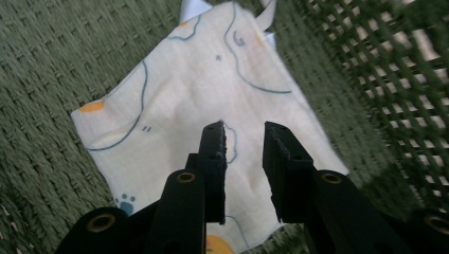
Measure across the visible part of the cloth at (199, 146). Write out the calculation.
Real size ≈ 14.9 cm
Opposite edges: (115, 200), (297, 85)
Size in pixels = √((297 - 115)² + (200 - 85)²) = 215 px
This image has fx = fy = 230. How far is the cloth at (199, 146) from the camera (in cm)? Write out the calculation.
Depth = focal length · real size / size in pixels = 230 · 14.9 / 215 = 15.9 cm
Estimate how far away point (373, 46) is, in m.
0.146
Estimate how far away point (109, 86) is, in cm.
17.2
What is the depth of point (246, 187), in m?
0.163
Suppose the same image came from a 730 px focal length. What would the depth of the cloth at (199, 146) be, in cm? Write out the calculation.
Depth = focal length · real size / size in pixels = 730 · 14.9 / 215 = 50.6 cm
